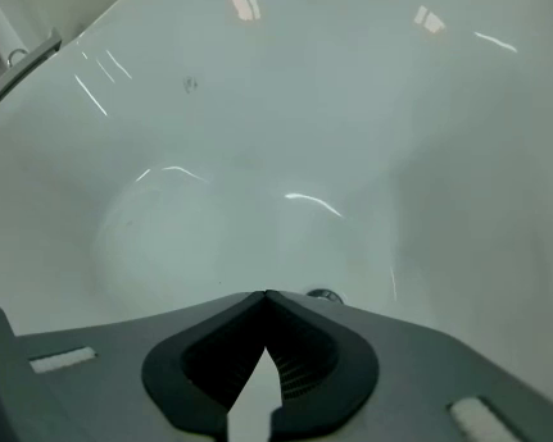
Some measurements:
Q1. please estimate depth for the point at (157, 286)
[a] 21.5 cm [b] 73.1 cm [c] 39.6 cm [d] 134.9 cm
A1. [c]

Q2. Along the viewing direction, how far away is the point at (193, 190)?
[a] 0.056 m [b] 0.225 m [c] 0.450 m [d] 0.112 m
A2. [c]

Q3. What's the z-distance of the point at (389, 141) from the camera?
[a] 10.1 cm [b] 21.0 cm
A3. [b]

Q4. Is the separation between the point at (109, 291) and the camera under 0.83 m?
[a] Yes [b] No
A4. [a]

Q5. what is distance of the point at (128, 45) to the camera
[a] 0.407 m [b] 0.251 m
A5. [b]

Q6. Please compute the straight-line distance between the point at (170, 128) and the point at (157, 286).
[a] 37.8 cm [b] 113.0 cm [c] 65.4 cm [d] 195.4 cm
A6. [a]

